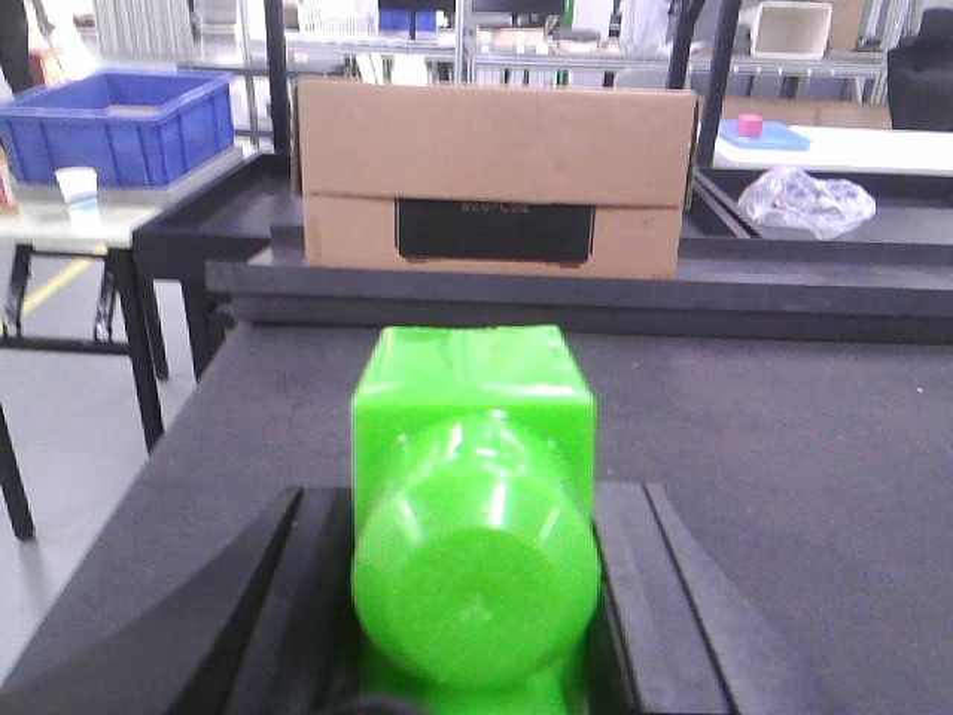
the cardboard box at column 495, row 179 est. width: 0.217 meters
the cardboard box at column 495, row 179 measured length: 0.451 meters
deeper object, the bright green block at column 474, row 419 vs the blue bin at column 121, row 121: the blue bin
closest between the crumpled plastic bag at column 804, row 201 and the belt at column 789, row 449: the belt
